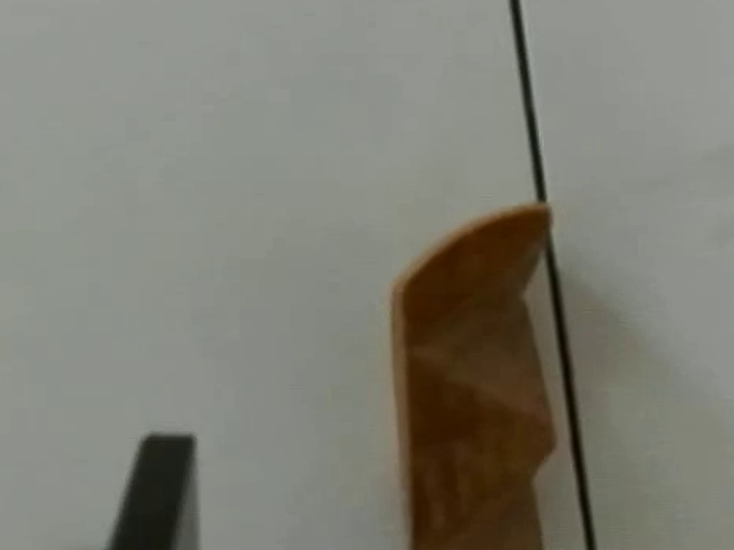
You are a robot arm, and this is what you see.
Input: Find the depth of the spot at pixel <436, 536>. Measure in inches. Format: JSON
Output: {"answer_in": 7.2}
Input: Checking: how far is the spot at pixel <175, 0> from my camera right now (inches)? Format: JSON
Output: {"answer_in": 7.3}
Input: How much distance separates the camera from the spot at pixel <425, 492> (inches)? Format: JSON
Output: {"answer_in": 7.2}
